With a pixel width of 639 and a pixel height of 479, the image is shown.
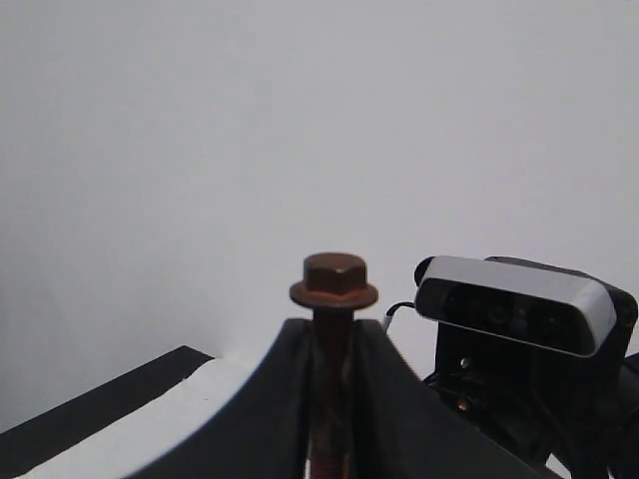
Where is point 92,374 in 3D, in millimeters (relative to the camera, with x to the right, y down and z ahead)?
(-413, 284, 902)

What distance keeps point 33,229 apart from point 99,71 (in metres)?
0.324

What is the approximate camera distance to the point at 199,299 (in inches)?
31.18

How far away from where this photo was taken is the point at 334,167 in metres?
0.673

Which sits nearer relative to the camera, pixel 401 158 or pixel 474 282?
pixel 474 282

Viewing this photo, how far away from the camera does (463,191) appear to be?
609 millimetres

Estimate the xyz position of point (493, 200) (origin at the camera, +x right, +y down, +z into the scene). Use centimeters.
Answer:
(20.9, -2.2, 59.6)

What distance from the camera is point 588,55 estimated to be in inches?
21.09

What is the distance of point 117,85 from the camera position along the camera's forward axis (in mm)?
797

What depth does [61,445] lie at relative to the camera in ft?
1.814

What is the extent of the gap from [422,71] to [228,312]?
0.457 metres

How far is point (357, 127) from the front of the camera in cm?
65.2

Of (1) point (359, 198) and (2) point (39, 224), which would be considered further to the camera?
(2) point (39, 224)

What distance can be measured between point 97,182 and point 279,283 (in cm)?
36.8

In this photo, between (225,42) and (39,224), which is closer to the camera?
(225,42)

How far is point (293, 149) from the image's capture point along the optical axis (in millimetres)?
694

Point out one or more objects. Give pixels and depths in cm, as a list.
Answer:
- plain pale wall (300, 120): 68.4 cm
- bolt (333, 283): 11.0 cm

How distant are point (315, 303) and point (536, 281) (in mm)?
131
